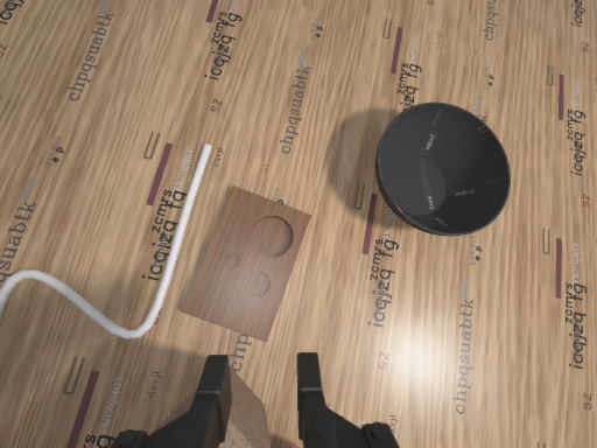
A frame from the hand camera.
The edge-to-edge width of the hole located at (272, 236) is 35mm.
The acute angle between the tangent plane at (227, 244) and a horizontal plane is 0°.
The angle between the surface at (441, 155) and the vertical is 40°.
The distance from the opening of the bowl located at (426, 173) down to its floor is 46mm.
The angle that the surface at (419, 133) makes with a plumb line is 34°.
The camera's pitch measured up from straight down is 15°.
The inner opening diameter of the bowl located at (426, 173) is 106mm.
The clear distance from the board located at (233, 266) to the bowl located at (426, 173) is 59mm.
